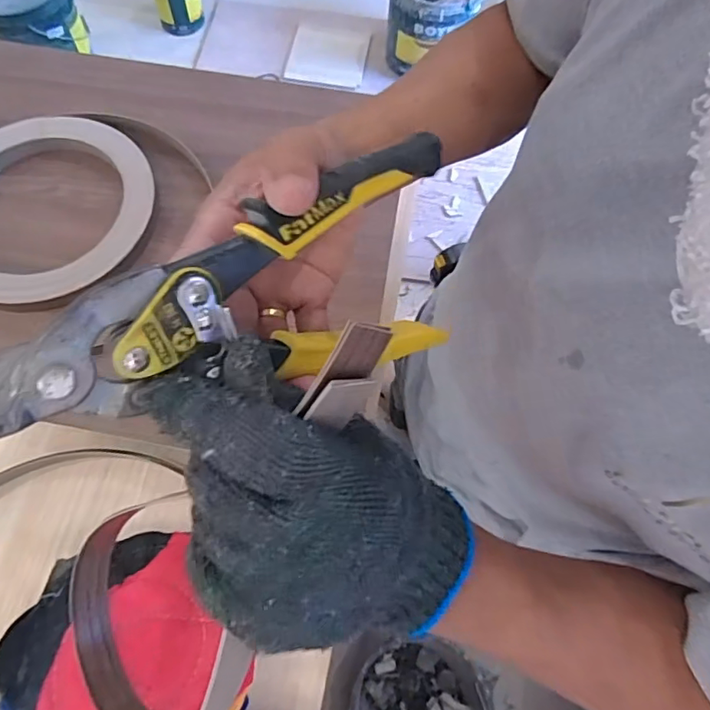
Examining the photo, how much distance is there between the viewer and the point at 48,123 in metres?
0.578

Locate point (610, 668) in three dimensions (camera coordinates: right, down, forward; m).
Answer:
(0.122, 0.149, 0.276)

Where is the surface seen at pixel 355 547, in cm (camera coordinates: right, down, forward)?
(0.0, 6.2, 18.0)

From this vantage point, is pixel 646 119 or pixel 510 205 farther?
pixel 510 205

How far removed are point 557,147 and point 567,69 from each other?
37mm

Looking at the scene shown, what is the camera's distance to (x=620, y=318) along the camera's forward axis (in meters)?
0.241

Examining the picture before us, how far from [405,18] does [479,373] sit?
152.1cm

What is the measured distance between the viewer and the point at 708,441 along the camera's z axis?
0.207 m

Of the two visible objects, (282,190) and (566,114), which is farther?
(566,114)

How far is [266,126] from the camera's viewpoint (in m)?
0.625

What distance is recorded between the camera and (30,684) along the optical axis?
1.311 feet

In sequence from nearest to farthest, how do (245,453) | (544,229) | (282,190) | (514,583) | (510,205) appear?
1. (245,453)
2. (282,190)
3. (514,583)
4. (544,229)
5. (510,205)

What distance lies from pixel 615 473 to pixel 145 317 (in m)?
0.214

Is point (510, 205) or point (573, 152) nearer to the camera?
point (573, 152)

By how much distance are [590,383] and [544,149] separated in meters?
0.124

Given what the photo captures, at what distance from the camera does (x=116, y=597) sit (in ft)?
1.416

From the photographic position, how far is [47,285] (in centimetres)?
50.8

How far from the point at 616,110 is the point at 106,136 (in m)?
0.549

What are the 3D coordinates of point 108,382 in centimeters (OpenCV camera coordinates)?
(-9.1, 0.9, 19.4)

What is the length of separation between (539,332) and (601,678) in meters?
0.170

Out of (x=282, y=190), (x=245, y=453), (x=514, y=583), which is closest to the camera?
(x=245, y=453)

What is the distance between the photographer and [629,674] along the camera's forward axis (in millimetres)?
278

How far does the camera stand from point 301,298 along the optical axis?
26.7cm
